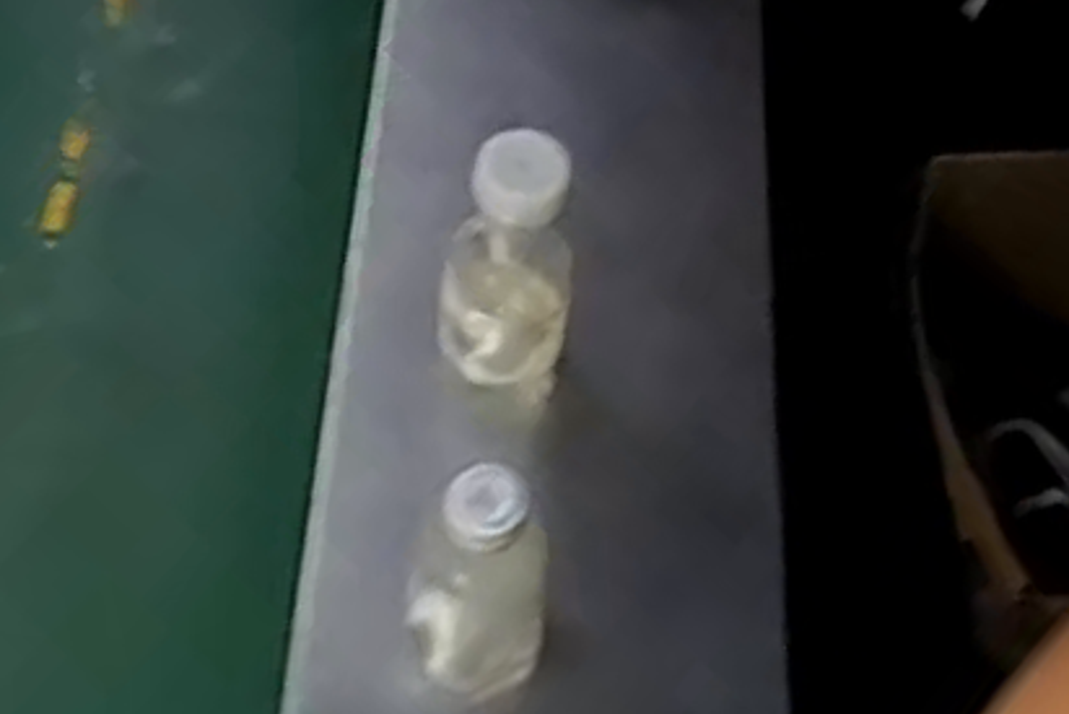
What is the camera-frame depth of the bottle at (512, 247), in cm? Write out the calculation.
Opposite edges: (538, 129), (490, 392)
Physical span across the view: about 13.0 cm
Span in the image = sqrt((538 - 490)^2 + (392 - 129)^2) = 267 px
Focal length: about 1500 px
Depth = focal length * physical span / span in the image = 1500 * 13.0 / 267 = 73.0 cm
